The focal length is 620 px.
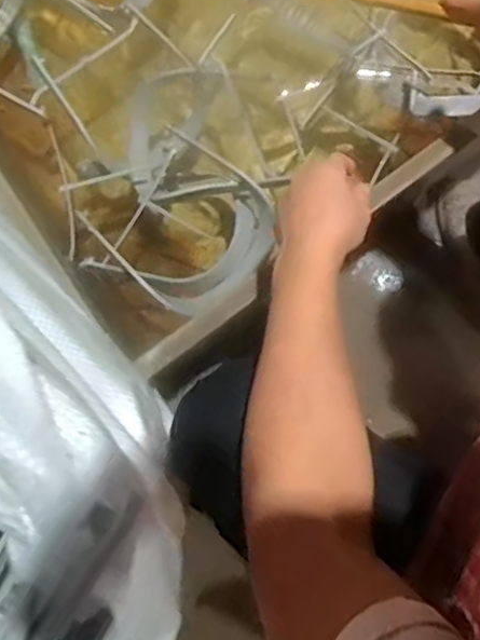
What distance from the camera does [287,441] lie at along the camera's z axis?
1.180ft

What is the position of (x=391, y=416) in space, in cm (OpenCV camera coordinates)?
(20.1, 11.7, 84.2)

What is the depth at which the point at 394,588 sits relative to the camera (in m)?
0.321

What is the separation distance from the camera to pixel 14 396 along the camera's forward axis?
17.5 centimetres

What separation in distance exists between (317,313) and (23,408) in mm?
259

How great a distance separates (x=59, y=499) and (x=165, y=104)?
712 mm

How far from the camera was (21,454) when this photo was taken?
178mm

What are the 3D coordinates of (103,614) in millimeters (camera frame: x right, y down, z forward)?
(-39, 82, 198)

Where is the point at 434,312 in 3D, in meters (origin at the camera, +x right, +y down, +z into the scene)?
(0.271, -0.018, 0.862)

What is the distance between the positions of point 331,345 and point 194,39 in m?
0.665

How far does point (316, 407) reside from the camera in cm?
37.8

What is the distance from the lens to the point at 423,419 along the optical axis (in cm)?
84.6

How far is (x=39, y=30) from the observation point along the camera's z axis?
0.853 metres

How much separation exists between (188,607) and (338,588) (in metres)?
0.555

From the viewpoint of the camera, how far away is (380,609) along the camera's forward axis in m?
0.276

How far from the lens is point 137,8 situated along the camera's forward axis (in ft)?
2.327
